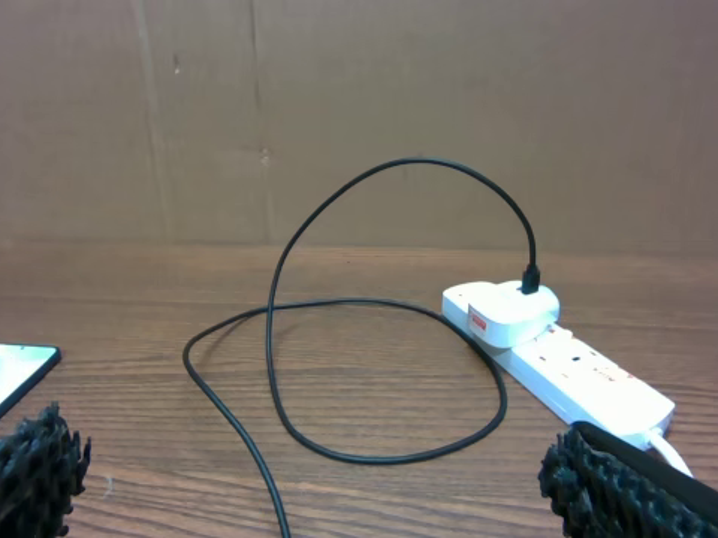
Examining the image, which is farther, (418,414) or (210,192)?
(210,192)

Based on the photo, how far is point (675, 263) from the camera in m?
0.584

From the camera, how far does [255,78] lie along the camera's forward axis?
0.567 meters

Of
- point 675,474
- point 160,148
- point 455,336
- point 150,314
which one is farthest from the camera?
point 160,148

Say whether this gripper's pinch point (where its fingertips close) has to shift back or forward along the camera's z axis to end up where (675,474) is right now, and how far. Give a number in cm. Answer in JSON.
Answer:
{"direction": "back", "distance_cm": 2.1}

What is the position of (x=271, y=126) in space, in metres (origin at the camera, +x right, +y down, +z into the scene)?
(-0.108, -0.175, 0.588)

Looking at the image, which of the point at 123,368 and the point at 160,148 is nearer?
the point at 123,368

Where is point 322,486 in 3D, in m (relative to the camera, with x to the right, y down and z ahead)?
(-0.023, 0.136, 0.301)

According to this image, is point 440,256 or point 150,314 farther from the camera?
point 440,256

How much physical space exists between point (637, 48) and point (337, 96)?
1.060ft

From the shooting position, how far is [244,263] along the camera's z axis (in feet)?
1.945

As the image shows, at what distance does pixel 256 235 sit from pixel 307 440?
1.213ft

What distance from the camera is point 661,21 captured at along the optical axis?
51.5 cm

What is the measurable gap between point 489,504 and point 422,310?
0.724 ft

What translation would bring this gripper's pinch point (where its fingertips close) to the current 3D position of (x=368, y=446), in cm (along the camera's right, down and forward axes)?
(1.3, 8.6, 23.7)

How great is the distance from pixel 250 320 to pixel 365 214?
0.223m

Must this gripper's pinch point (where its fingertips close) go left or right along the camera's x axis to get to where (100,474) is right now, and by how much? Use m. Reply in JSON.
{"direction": "left", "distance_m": 0.163}

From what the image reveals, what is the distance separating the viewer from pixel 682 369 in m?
0.407

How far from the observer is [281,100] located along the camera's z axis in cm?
57.5

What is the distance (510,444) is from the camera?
1.096ft

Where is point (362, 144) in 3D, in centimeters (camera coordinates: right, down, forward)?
(0.4, -15.1, 58.9)

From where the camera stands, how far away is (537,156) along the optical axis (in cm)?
58.0

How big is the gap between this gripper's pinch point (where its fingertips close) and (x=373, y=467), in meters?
0.242

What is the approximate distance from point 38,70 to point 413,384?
59.5 centimetres

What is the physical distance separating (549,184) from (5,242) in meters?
0.742

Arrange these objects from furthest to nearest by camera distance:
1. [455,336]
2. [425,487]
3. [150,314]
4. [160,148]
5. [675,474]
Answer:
[160,148] → [150,314] → [455,336] → [425,487] → [675,474]

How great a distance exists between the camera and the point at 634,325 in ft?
1.539
